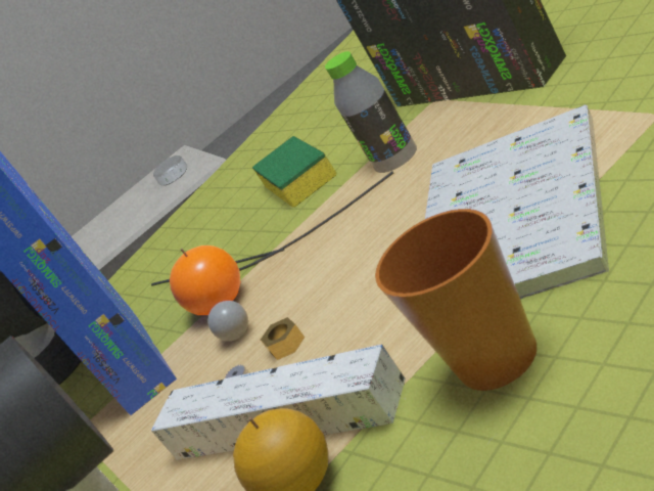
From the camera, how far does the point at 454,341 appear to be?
25.89 inches

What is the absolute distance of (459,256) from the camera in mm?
706

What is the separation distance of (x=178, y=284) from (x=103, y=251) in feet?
4.645

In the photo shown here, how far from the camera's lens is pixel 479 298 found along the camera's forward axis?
2.094 ft

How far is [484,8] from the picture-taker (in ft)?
3.175

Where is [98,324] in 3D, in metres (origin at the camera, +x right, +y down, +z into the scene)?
(-0.206, 0.071, 0.879)

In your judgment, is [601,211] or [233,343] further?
[233,343]

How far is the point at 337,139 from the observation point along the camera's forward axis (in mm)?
1166

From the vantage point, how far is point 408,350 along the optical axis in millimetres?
774

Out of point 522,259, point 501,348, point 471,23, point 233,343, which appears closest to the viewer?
point 501,348

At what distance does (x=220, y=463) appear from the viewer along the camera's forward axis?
78.7 centimetres

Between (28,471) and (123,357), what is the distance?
0.333 meters

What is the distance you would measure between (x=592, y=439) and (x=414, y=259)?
17.9 centimetres

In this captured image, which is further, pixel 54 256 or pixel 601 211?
pixel 54 256

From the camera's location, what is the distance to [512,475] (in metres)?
0.618

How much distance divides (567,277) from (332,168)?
1.338 ft

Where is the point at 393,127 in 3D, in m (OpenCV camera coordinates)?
(0.069, -0.122, 1.010)
